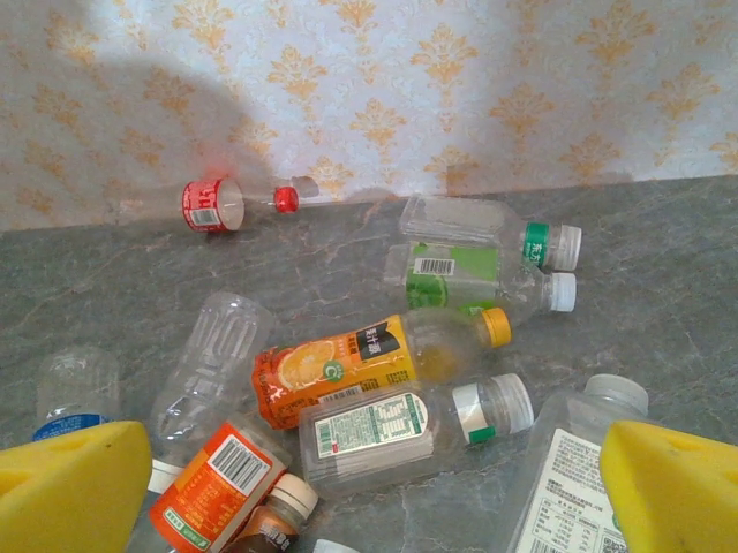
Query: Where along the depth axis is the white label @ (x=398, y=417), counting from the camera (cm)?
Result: 30.5 cm
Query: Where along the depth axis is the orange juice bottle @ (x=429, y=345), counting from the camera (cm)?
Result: 34.2 cm
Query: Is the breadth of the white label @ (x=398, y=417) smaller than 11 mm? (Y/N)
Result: N
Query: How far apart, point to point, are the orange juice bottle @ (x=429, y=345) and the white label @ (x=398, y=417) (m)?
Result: 0.062 m
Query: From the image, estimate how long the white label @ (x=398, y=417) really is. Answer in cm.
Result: 7.6 cm
